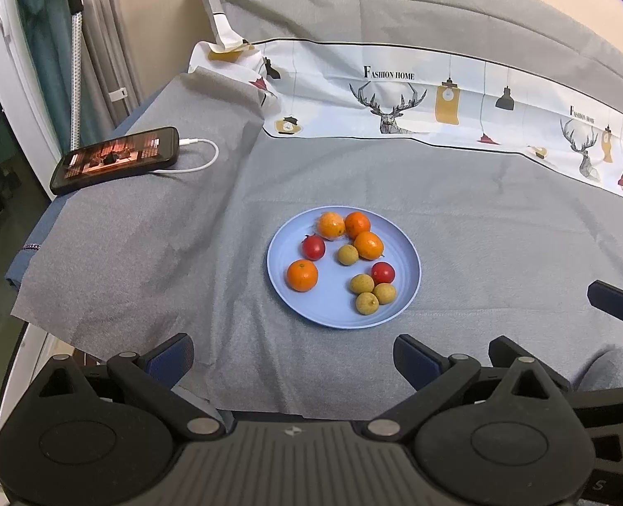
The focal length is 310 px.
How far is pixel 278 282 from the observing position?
0.372 m

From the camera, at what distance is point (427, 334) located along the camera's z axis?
34.4 centimetres

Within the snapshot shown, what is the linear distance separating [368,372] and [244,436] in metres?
0.289

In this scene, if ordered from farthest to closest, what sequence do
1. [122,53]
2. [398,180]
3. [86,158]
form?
[122,53] → [398,180] → [86,158]

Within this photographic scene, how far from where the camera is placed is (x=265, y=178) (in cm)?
52.1

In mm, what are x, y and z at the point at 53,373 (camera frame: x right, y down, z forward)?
(-79, 37, 64)

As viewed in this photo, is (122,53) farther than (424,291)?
Yes

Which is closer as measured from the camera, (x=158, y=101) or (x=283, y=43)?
(x=158, y=101)

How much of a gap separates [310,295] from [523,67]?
769 mm

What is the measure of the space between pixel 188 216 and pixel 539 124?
861mm

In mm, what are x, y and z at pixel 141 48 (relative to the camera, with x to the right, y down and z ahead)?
(-542, -675, 725)

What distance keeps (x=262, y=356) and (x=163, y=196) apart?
20.2cm

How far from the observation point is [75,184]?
25.6cm

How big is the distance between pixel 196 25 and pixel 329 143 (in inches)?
23.38

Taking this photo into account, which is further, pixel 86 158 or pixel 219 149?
pixel 219 149

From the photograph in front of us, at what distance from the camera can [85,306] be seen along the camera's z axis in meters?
0.195

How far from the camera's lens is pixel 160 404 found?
0.063 metres

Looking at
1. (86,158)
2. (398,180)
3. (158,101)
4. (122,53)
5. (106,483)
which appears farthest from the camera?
(122,53)

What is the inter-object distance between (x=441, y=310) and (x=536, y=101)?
0.670m

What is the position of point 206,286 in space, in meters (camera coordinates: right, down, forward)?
(-0.126, 0.040, 0.356)

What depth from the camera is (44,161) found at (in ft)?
2.229

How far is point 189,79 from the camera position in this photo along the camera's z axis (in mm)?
390

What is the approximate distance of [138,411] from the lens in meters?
0.057
